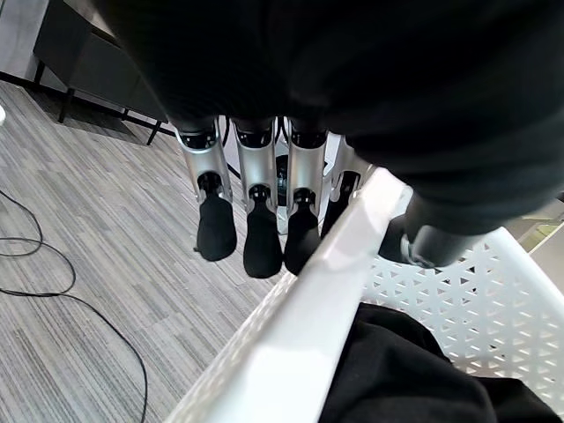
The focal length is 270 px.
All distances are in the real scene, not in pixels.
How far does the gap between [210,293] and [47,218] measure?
0.620m

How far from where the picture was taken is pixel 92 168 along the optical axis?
1289mm

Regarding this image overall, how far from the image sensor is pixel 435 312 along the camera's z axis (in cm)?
21.9

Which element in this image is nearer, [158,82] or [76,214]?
[158,82]

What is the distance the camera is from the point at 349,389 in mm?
143

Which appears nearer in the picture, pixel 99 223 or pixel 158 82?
pixel 158 82

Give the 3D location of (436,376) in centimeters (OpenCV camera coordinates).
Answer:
(8.1, 8.2, 15.1)

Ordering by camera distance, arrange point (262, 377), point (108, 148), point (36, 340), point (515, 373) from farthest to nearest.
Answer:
point (108, 148) → point (36, 340) → point (515, 373) → point (262, 377)

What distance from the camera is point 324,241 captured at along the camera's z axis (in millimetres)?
97

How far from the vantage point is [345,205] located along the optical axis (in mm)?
120

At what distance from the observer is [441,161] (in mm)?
62

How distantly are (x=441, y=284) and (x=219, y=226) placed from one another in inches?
6.90

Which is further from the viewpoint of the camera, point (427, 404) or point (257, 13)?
point (427, 404)

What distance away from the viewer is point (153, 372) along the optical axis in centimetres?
76.9

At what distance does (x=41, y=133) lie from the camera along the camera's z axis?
4.161 ft

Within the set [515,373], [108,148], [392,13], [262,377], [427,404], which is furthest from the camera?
[108,148]

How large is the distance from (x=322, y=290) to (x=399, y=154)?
1.67 inches

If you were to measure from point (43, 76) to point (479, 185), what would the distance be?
2.415 m

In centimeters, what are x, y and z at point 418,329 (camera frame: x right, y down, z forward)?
(10.1, 8.0, 21.7)

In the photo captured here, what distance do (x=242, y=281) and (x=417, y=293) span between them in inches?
44.69

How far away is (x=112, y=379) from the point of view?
69.7cm

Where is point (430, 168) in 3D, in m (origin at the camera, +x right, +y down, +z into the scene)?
(0.033, -0.014, 0.065)

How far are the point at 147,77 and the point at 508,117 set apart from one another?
84 millimetres
